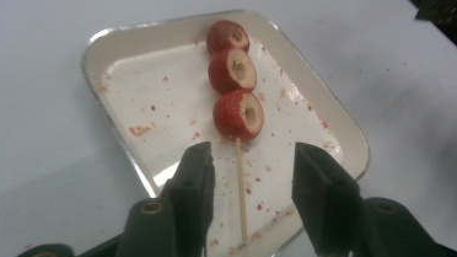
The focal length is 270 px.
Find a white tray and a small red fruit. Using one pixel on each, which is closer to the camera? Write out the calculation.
White tray: at (146, 59), depth ≈ 16.9 cm
Small red fruit: at (237, 111), depth ≈ 14.6 cm
Compare the depths: 14.6 < 16.9
Closer to the camera: small red fruit
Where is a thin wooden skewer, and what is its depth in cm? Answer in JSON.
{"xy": [238, 142], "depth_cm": 15.5}
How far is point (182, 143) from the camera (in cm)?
15.2
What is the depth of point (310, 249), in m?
0.154
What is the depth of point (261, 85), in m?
0.196
